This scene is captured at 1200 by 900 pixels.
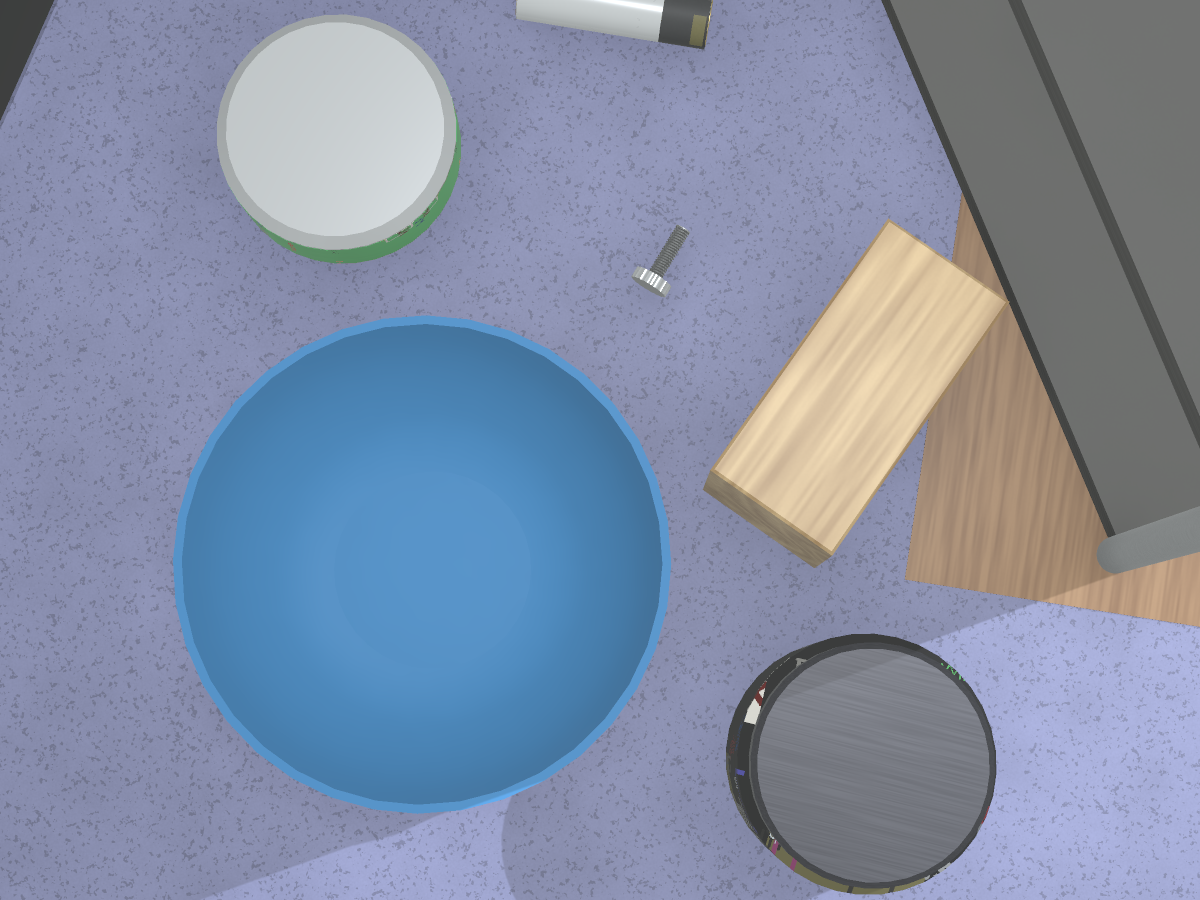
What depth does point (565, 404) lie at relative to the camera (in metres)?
0.83

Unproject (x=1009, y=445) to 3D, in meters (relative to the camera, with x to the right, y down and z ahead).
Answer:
(0.148, -0.002, 0.859)

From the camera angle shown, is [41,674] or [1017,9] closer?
[1017,9]

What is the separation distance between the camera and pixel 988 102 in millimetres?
858

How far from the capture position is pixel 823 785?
29.17 inches

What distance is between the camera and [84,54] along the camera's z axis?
0.88 metres

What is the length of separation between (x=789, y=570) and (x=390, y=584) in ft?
0.47

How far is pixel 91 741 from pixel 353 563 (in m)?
0.11

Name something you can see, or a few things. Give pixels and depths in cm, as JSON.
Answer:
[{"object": "can", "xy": [339, 138], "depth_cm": 83.8}, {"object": "bolt", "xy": [661, 264], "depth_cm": 85.8}]

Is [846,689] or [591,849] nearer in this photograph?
[846,689]

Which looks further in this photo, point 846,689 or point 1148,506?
point 1148,506

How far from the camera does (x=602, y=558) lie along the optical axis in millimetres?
838

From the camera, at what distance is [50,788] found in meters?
0.85

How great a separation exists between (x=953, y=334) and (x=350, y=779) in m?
0.25

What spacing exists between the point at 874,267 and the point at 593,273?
0.395 ft

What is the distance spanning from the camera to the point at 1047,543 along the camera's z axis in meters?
0.85

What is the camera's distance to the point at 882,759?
74.2 cm

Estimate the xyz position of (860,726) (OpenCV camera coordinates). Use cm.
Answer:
(8.1, 8.6, 74.3)
